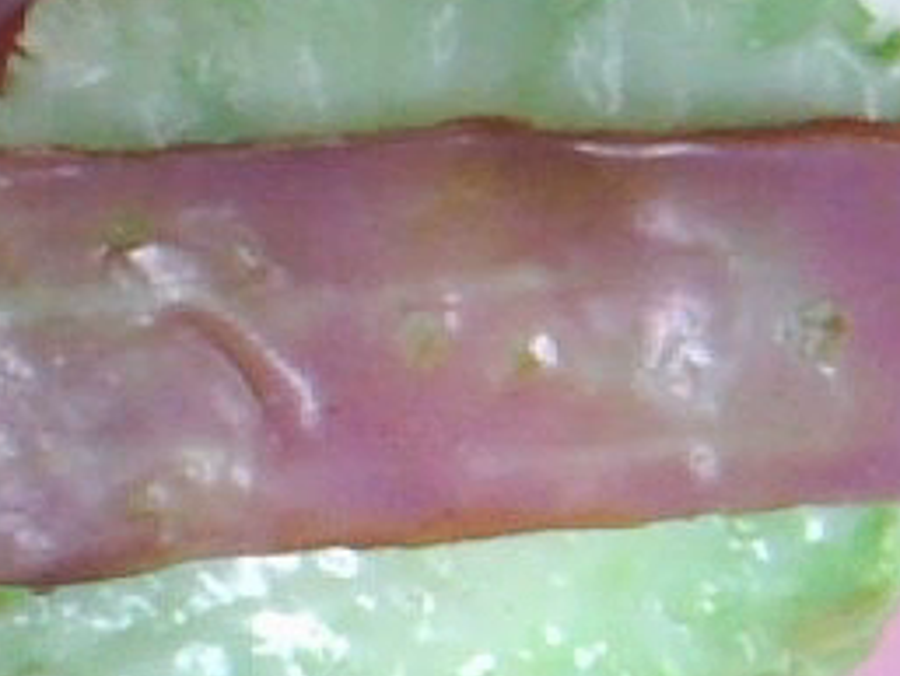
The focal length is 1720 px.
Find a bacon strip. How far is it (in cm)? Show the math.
Location: (82, 362)
Edge pixels: (409, 134), (435, 536)
Size in pixels = √((435 - 409)² + (536 - 134)²) = 403 px
Actual size ≈ 4.1 cm
Depth = focal length × actual size / size in pixels = 1720 × 4.1 / 403 = 17.5 cm
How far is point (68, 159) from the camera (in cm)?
15.8
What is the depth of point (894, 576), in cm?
20.0
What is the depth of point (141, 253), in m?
0.161
